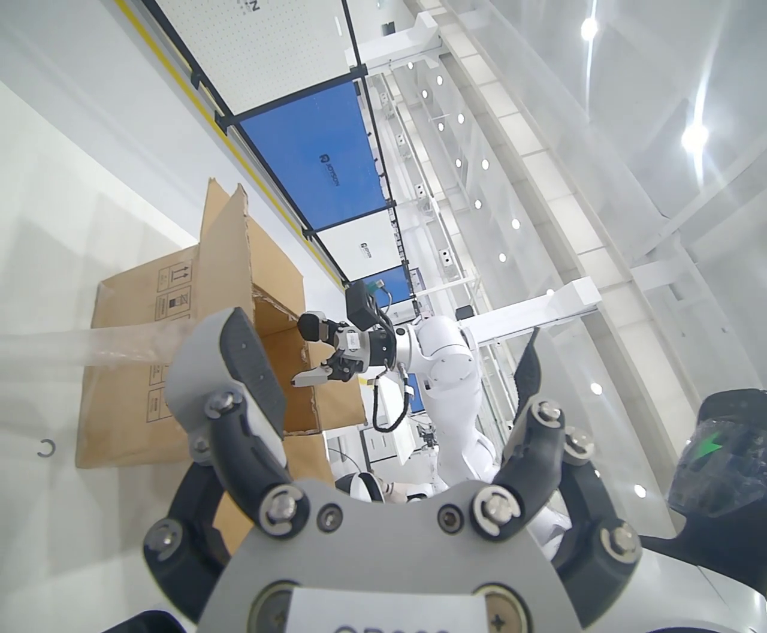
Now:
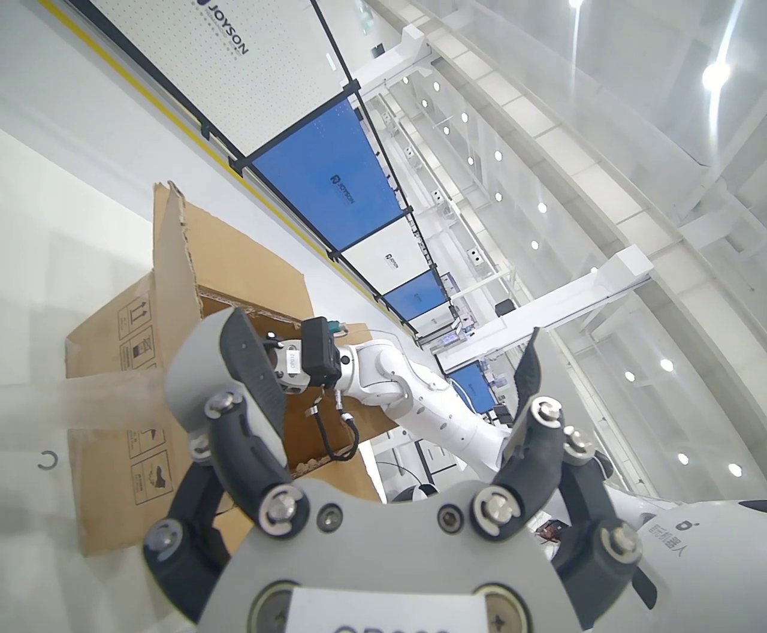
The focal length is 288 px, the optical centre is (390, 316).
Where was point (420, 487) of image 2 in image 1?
[360, 475]
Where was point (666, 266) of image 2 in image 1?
[612, 301]
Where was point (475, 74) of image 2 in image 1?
[479, 79]
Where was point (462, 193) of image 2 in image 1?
[444, 192]
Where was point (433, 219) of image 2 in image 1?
[412, 212]
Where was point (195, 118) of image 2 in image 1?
[187, 64]
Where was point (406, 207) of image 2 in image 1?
[389, 197]
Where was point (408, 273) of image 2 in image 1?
[380, 265]
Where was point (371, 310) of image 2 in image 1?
[337, 295]
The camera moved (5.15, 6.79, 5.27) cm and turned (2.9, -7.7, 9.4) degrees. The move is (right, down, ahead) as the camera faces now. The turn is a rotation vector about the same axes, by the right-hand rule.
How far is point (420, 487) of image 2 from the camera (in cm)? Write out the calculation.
Same point in image 1: (360, 475)
Lens distortion: small
Without the rotation = (360, 475) rotated by (-2.9, 7.7, -9.4) degrees = (427, 494)
Parallax in x = 427 - 420 = 7 px, too small to triangulate
Depth by eye ≈ 195.1 cm
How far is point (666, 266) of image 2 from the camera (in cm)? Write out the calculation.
Same point in image 1: (612, 301)
Lens distortion: too large to triangulate
Depth by eye ≈ 377.1 cm
